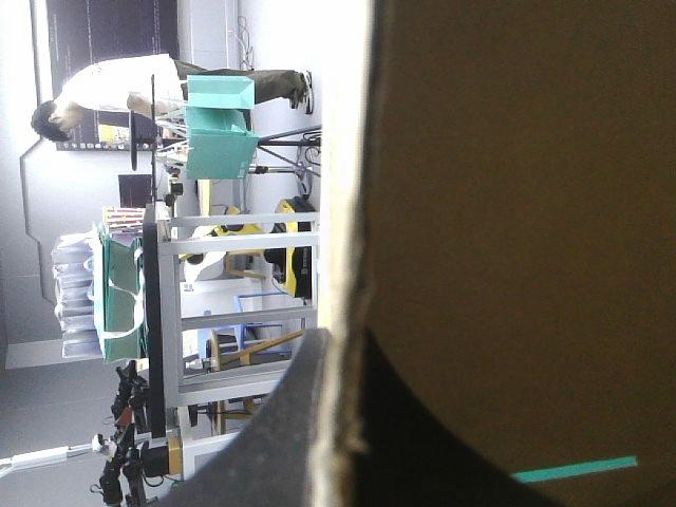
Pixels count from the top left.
Question: how far behind the surface at <118, 286>, depth-wise, is the surface at <19, 176>? Round it.
Answer: 3.8 m, approximately.

Question: how far behind the surface at <105, 300>, depth-wise, is the surface at <229, 93>? Round it.
Answer: 1.0 m, approximately.

Question: how far behind the surface at <237, 86>, depth-wise, is the surface at <298, 289>? Round it.
Answer: 1.0 m, approximately.

Question: How far does the surface at <219, 449> lie from the point of view of this shot? Round it.
Answer: Approximately 2.1 m.

Question: Kindly provide the distance between the surface at <229, 93> and the surface at <118, 286>. Round it.
Answer: I get 1.4 m.

Question: How far are the surface at <19, 176> and the surface at <105, 300> from each other? Round it.
Answer: Close to 4.7 m.

